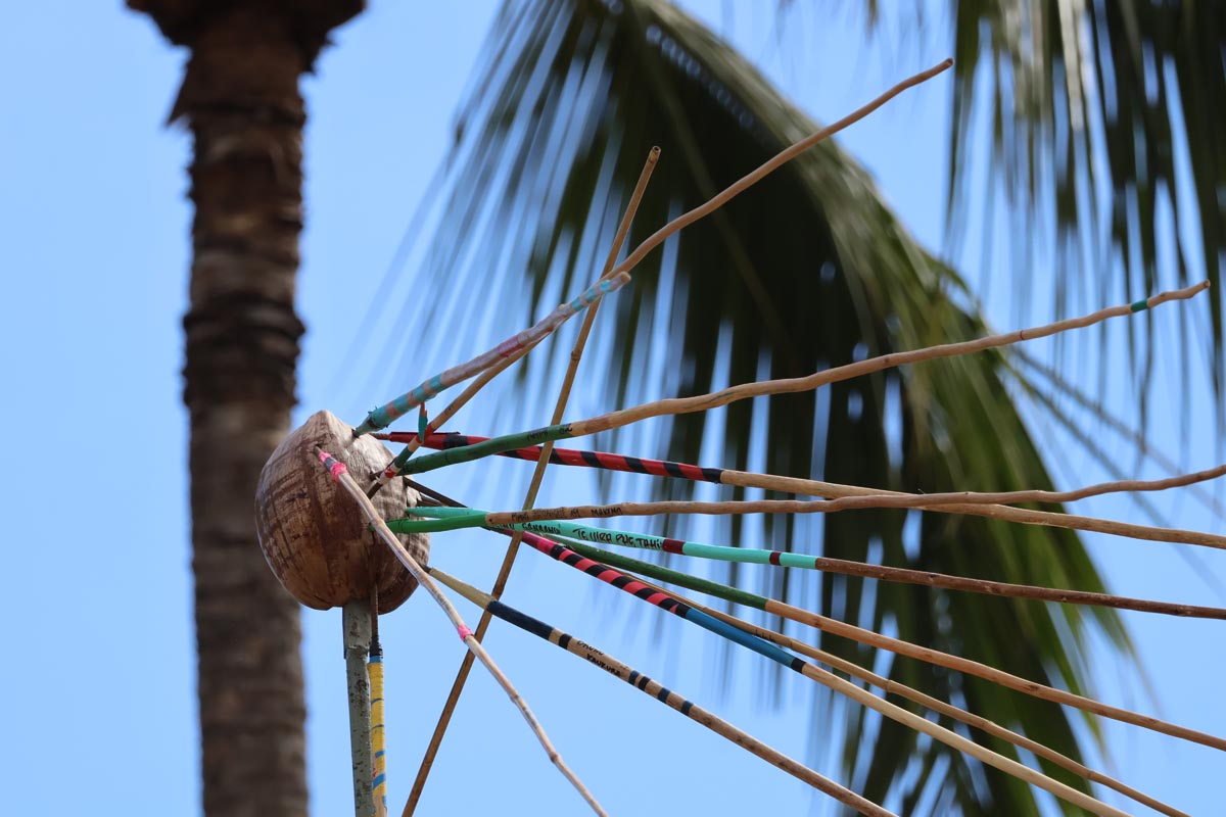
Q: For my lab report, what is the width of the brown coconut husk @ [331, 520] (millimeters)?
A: 187
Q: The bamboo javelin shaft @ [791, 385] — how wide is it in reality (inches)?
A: 0.5
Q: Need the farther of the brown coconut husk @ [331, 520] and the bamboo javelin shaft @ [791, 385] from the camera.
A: brown coconut husk
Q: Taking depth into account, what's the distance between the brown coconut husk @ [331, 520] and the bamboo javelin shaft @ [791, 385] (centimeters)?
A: 67.5
